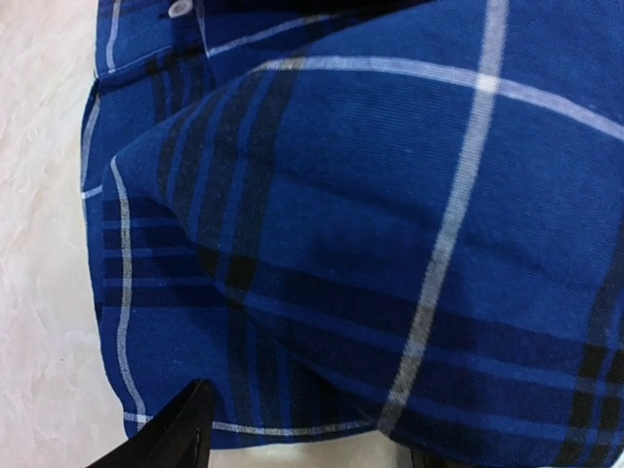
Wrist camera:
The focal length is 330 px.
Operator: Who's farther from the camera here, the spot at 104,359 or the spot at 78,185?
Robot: spot at 78,185
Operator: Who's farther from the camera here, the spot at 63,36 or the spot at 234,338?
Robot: spot at 63,36
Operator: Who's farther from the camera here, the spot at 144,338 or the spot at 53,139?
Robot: spot at 53,139
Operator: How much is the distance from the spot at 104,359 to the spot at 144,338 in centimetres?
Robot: 2.2
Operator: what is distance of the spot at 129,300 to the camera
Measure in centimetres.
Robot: 9.9
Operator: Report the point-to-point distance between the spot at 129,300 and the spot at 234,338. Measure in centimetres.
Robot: 4.1
